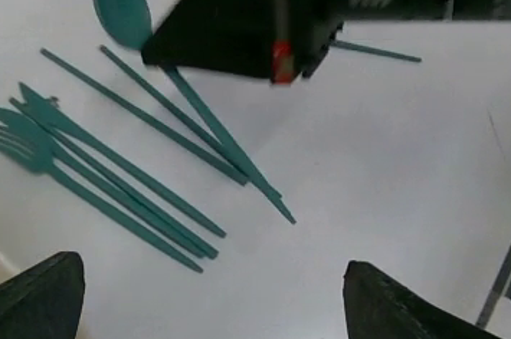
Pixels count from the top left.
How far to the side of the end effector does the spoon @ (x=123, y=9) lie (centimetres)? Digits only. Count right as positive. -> -5.5
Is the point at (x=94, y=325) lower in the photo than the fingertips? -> yes
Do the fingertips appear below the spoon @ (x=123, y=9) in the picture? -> yes
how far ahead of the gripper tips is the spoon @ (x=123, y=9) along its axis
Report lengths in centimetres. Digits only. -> 19.1
